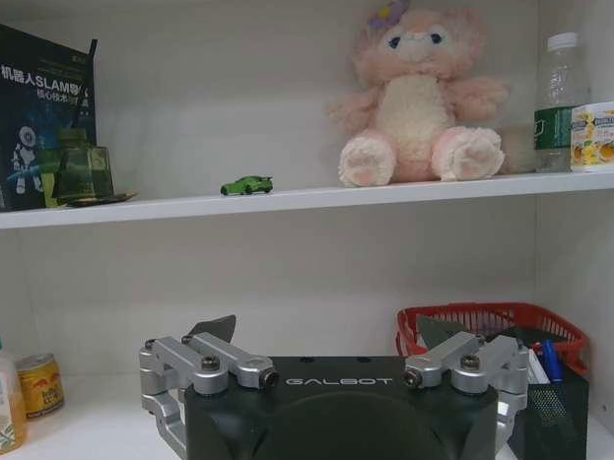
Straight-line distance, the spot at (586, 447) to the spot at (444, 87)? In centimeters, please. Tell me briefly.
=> Best guess: 51.1 centimeters.
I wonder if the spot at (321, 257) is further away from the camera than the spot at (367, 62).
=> Yes
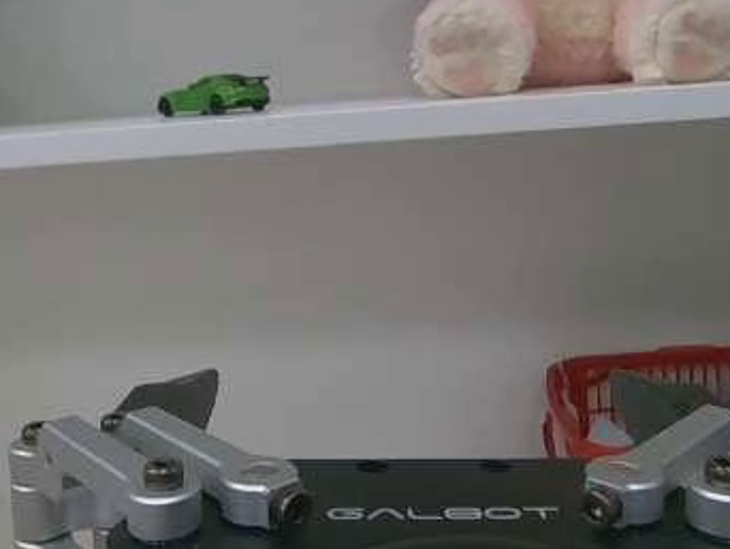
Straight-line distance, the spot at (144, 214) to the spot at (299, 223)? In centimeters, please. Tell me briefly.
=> Best guess: 13.5 centimeters.
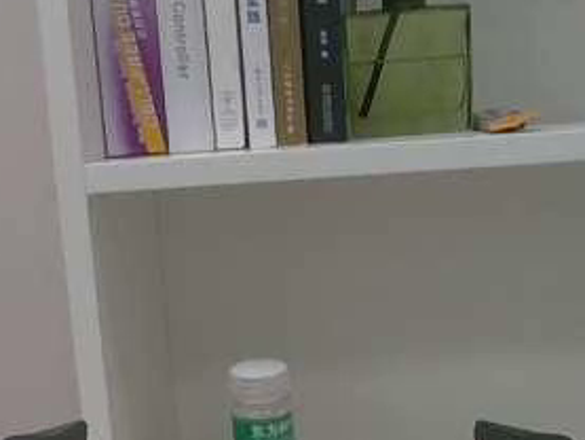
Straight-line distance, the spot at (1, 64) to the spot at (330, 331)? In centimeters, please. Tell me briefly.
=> Best guess: 38.1 centimeters.
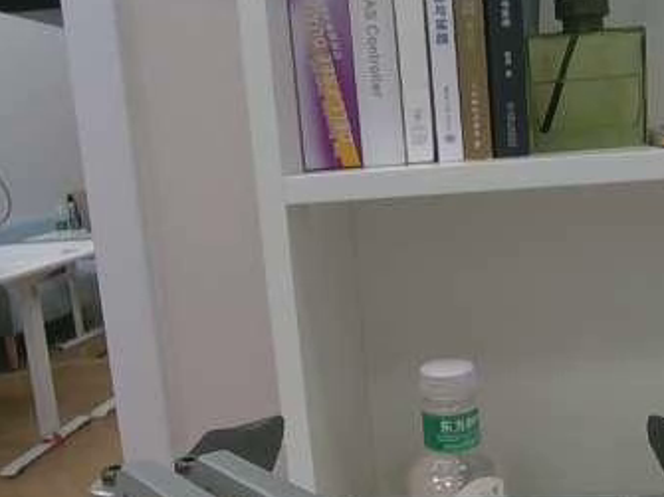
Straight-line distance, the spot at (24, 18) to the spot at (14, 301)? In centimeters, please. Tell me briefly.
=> Best guess: 201.3 centimeters.
